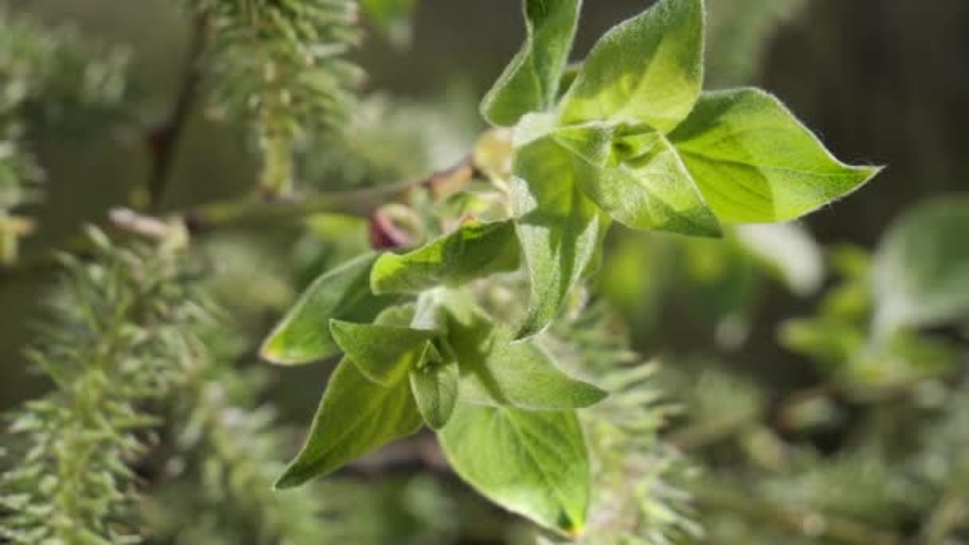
What's farther from the viewpoint: the green leaf at [759, 160] or the thin twig at [319, 201]?
the thin twig
What's farther from the viewpoint: the point at [689, 109] or the brown branch at [176, 117]?
the brown branch at [176, 117]
What's the camera's distance to the point at [708, 120]?
about 0.163 metres
How much distance lies between the brown branch at [176, 117] and the green leaf at [759, 160], point to point?
about 0.097 metres
